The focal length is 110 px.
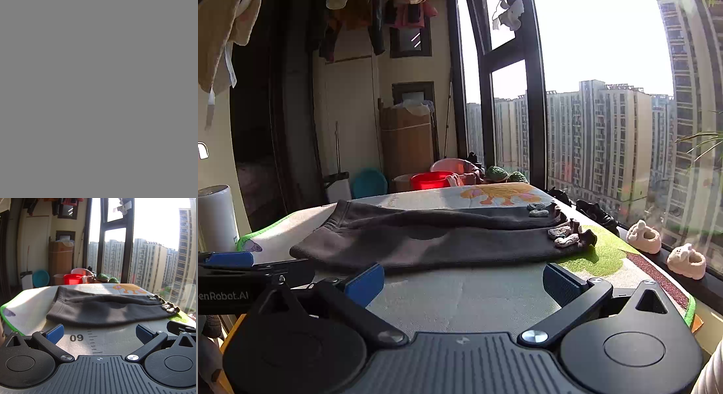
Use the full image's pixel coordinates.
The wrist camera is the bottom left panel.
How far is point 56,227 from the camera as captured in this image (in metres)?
1.982

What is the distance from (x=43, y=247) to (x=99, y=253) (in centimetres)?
118.0

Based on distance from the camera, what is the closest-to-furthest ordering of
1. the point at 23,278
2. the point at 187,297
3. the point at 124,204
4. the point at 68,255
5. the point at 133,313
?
the point at 133,313 → the point at 187,297 → the point at 124,204 → the point at 23,278 → the point at 68,255

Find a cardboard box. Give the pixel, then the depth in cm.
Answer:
[60, 261], 201.6 cm

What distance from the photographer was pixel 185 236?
0.760 meters

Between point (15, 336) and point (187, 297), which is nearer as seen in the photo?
point (15, 336)

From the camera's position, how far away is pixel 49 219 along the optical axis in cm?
181.7

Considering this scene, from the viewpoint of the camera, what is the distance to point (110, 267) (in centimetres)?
184.8

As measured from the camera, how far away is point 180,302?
0.959m

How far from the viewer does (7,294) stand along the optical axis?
1.211 m

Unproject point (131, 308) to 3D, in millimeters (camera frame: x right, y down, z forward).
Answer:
(116, 42, 382)

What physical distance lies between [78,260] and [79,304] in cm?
232.4

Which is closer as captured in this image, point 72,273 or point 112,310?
point 112,310

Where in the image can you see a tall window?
[151, 243]

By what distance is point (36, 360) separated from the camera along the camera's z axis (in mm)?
52

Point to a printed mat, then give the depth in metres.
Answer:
(35, 300), 0.406 metres

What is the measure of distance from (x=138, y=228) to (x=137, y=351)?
1580mm

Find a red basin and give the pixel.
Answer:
(73, 278)

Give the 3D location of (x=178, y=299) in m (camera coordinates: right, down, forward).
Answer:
(0.852, 0.033, 0.975)

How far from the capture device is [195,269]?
30.35 inches

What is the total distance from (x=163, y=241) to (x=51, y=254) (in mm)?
1916
